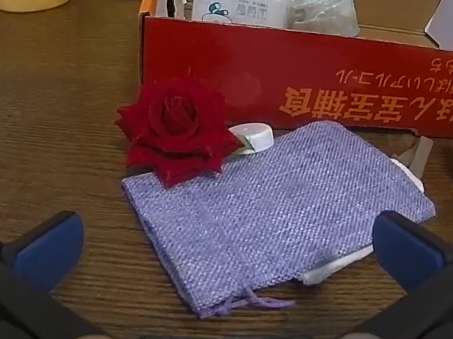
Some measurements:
Query: To move the red cardboard box at pixel <432, 60> away from the middle of the image, do I slide it left or right?
Options: left | right
Result: right
Query: If a tool sweeps the red rose at pixel <175, 128> rightward in the camera image, does the red rose at pixel <175, 128> get closer to the purple cloth pouch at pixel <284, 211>?
Options: no | yes
Result: yes
Query: If the red rose at pixel <175, 128> is dragged toward the purple cloth pouch, which side of the red rose at pixel <175, 128> leads, right or left?
Options: right | left
Result: right
Query: If this image loads line by line from the top down, which of the purple cloth pouch or the red rose at pixel <175, 128> appears on screen first?
Options: the red rose | the purple cloth pouch
Result: the red rose
